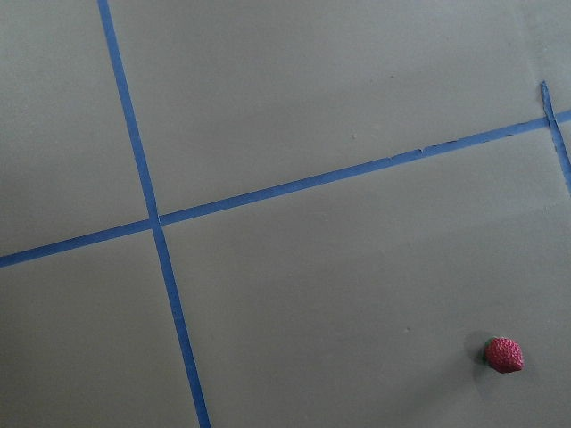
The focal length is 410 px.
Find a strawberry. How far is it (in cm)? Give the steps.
Position in the image: (502, 352)
Endpoints: (503, 337), (503, 373)
Size in the image = 373 - 337 = 36 px
Real size ~ 3.1 cm
Distance from the camera = focal length * real size / size in the image = 410 * 3.1 / 36 = 35.3 cm
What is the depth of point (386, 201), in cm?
40.0
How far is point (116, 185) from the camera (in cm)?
39.8
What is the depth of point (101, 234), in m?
0.394
